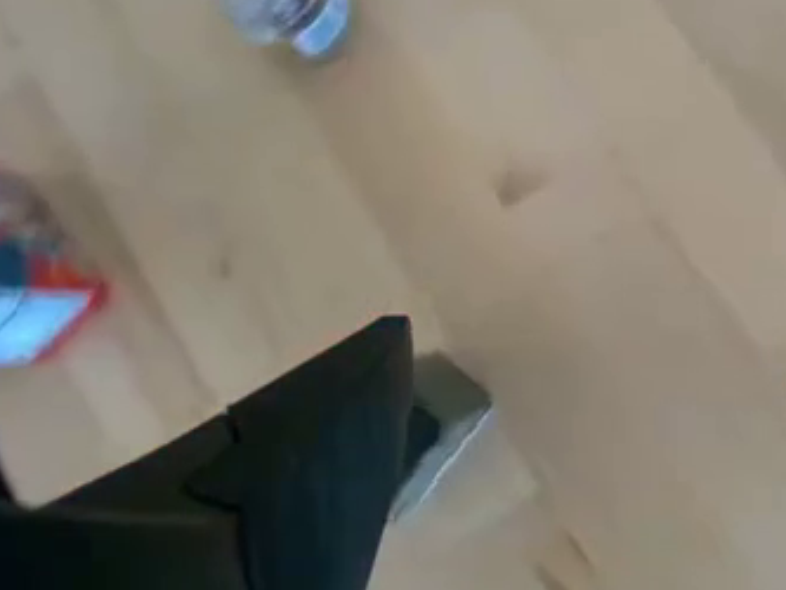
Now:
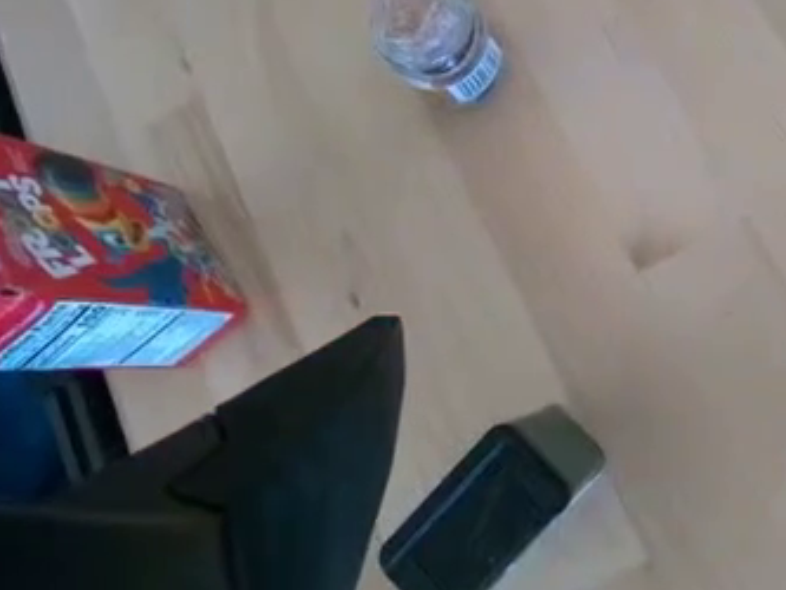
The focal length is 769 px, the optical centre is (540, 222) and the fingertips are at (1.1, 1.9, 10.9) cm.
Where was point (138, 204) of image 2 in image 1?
out of view
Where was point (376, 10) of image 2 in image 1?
out of view
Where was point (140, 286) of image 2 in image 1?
out of view
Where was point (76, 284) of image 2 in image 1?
out of view
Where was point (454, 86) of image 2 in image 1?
[300, 36]
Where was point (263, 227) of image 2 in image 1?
[115, 204]
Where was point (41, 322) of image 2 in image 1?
out of view
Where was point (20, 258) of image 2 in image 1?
out of view
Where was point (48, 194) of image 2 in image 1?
out of view
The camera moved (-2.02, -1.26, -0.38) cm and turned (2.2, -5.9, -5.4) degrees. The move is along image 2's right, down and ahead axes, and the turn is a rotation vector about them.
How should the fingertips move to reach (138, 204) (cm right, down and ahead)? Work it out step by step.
Match in image 1: out of view, so can't triangulate
Estimated depth ≈ 31.2 cm
Right of the camera ≈ -16.5 cm
Down from the camera ≈ -0.8 cm
Offset = (right, down, depth) - fingertips = (-16.5, -0.8, 31.2) - (1.1, 1.9, 10.9) = (-17.6, -2.7, 20.3) cm
Would closing now pinch that exact spot? no
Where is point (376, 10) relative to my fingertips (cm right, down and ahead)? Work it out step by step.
Match in image 1: out of view, so can't triangulate
Estimated depth ≈ 28.5 cm
Right of the camera = (x - centre x) × depth / focal length = (376 - 540) × 28.5 / 769 = -6.1 cm
Down from the camera = (y - centre y) × depth / focal length = (10 - 222) × 28.5 / 769 = -7.9 cm
Offset = (right, down, depth) - fingertips = (-6.1, -7.9, 28.5) - (1.1, 1.9, 10.9) = (-7.2, -9.8, 17.6) cm
Would closing now pinch that exact spot? no
